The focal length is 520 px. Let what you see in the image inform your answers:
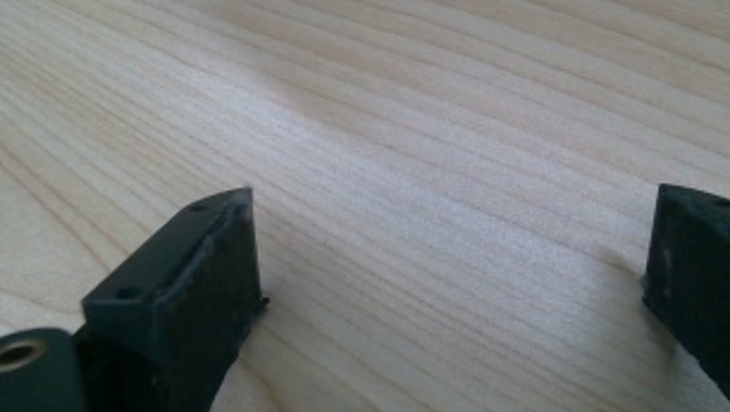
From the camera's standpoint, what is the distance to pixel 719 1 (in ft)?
0.440

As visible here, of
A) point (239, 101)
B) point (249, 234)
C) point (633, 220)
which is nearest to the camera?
point (249, 234)

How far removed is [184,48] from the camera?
13.8 cm

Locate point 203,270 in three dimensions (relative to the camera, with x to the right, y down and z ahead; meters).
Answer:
(-0.021, 0.008, 0.071)

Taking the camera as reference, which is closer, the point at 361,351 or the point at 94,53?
the point at 361,351

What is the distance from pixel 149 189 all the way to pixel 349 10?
0.069 meters

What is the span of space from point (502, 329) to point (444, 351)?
1.2cm

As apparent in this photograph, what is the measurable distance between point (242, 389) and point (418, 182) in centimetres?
5.5

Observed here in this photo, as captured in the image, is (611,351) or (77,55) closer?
(611,351)

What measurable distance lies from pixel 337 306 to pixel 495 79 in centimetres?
6.8

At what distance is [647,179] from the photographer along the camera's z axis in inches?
4.41

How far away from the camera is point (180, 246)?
0.071 m

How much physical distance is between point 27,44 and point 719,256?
6.49 inches

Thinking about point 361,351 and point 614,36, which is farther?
point 614,36

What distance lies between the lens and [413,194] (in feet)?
0.376

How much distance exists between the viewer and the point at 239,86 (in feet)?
0.431

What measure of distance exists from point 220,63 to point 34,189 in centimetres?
5.1

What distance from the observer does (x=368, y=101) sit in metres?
0.127

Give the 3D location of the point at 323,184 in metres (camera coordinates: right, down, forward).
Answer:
(-0.009, -0.005, 0.117)

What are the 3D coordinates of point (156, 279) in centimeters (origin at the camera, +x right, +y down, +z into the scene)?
(-2.4, 0.9, 6.4)

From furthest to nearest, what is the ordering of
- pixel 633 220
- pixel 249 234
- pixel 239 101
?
1. pixel 239 101
2. pixel 633 220
3. pixel 249 234

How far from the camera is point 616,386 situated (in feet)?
0.308

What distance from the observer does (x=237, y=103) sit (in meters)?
0.129
